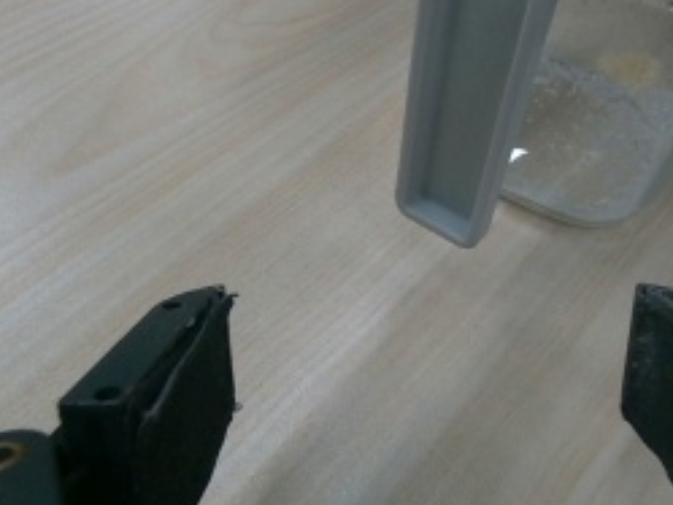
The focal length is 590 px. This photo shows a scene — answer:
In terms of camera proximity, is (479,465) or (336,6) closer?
(479,465)

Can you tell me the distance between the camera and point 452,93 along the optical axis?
0.111 meters

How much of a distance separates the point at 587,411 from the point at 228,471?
81 mm

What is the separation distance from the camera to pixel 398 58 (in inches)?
8.28

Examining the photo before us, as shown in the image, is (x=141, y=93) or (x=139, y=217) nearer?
(x=139, y=217)

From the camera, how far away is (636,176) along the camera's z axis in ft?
0.475

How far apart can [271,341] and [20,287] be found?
0.219 ft

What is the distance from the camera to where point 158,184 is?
0.576ft

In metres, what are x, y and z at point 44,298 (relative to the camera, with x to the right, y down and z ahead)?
(-0.073, 0.012, 0.153)

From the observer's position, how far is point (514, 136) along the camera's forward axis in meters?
0.109

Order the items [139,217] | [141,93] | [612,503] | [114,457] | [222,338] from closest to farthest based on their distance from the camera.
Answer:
1. [114,457]
2. [222,338]
3. [612,503]
4. [139,217]
5. [141,93]

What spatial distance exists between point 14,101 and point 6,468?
17.0cm

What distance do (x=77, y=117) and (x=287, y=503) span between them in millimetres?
140

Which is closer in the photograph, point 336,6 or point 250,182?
point 250,182

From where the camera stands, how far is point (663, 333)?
0.083m

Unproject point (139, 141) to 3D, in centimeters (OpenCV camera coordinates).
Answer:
(-6.0, -3.4, 18.7)

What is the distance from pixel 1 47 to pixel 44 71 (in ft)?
0.077

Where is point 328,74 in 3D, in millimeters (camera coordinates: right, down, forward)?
(-2, -61, 205)

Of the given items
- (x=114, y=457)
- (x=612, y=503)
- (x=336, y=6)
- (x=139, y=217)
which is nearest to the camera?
(x=114, y=457)

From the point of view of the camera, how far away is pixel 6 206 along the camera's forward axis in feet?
0.565

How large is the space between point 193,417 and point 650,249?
0.132 meters

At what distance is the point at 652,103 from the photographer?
0.415 feet

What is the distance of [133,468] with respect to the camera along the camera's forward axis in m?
0.065
